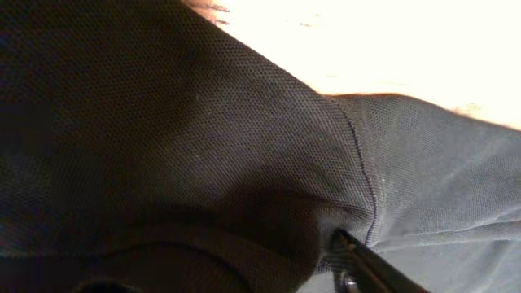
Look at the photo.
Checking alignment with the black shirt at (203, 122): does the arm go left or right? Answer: Left
